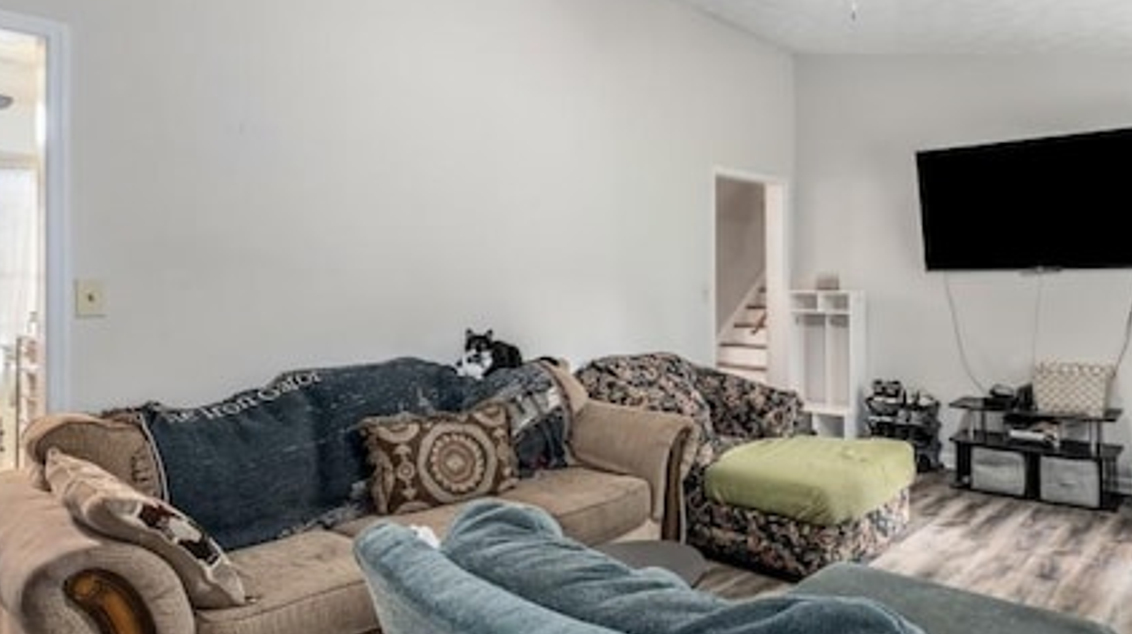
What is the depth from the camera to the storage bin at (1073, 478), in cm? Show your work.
Opposite edges: (1038, 483), (1101, 483)
True size parallel to the image plane ≈ 35.5 cm
Size in the image = 1101 − 1038 = 63 px
Focal length ≈ 830 px
Depth = focal length × true size / size in the image = 830 × 35.5 / 63 = 467.7 cm
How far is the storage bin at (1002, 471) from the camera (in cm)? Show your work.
Opposite edges: (969, 471), (1028, 471)
True size parallel to the image plane ≈ 34.9 cm
Size in the image = 1028 − 969 = 59 px
Depth = focal length × true size / size in the image = 830 × 34.9 / 59 = 491.0 cm
